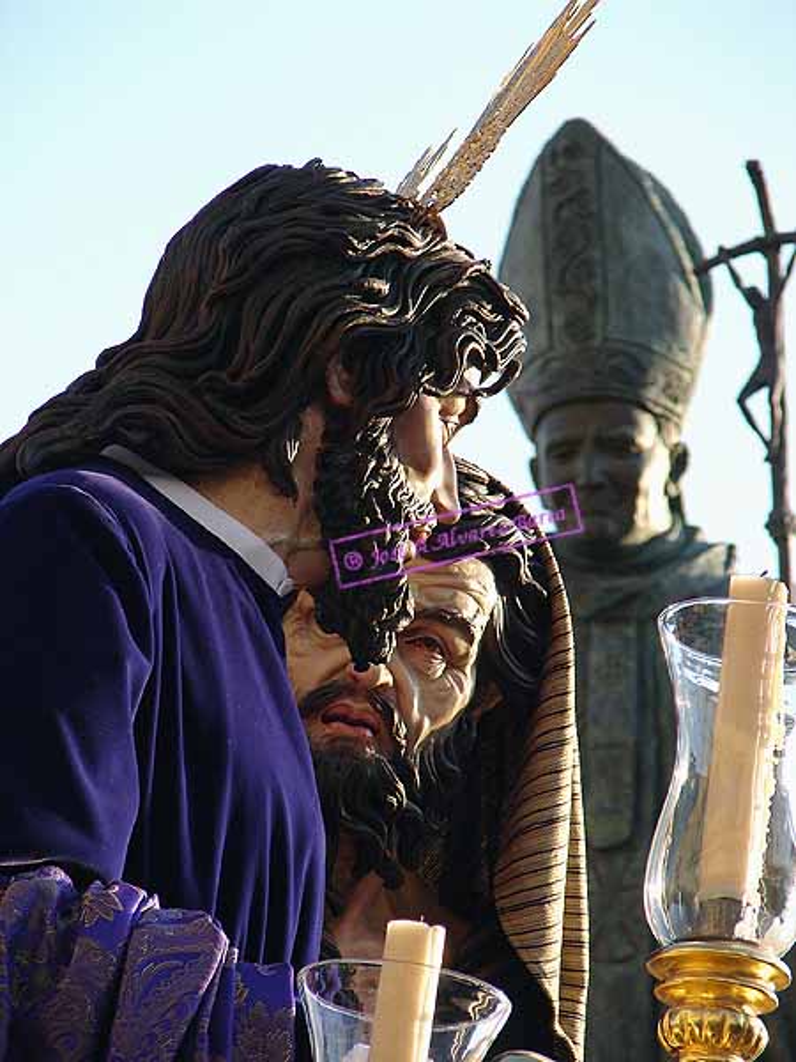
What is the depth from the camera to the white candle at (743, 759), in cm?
444.6
